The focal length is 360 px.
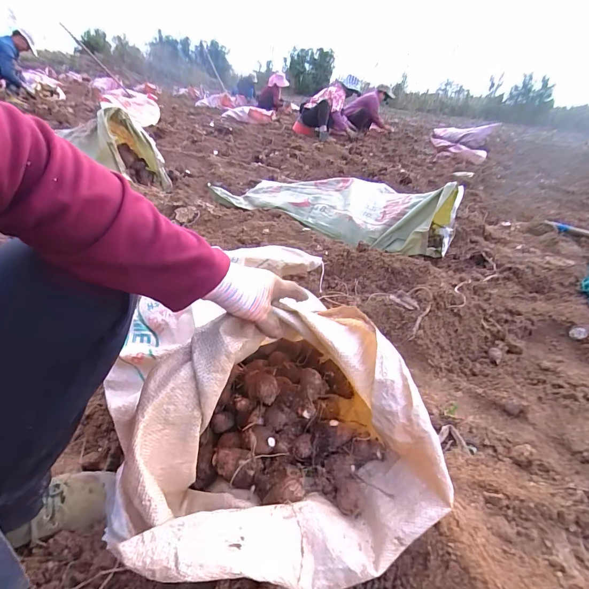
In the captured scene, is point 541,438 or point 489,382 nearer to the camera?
point 541,438

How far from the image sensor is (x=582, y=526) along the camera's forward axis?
55.0 centimetres

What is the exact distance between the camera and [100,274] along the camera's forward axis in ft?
1.158

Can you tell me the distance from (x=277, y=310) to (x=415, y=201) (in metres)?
1.101

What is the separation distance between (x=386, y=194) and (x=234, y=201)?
0.640m

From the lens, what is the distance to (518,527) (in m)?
0.548

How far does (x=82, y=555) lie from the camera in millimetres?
459

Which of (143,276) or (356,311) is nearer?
(143,276)

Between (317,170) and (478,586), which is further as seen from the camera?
(317,170)

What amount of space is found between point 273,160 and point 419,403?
252.3cm

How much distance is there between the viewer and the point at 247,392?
0.643 m

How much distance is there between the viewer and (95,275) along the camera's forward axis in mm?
353

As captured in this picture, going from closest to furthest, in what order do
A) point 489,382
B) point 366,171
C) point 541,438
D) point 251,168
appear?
point 541,438, point 489,382, point 251,168, point 366,171

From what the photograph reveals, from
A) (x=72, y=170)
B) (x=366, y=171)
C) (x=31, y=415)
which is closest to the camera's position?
(x=72, y=170)

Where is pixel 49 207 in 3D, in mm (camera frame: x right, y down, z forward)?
(-200, -71, 296)

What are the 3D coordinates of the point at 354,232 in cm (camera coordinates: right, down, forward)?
(22.7, -23.7, 137.8)

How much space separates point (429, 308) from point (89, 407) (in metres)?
0.813

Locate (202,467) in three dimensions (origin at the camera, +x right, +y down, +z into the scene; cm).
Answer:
(-13.5, 25.4, 52.9)

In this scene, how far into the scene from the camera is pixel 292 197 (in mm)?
1535

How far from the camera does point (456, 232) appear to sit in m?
1.567

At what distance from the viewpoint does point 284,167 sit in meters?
2.637

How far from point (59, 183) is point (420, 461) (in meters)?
0.517

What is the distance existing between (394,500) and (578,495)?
1.220 ft
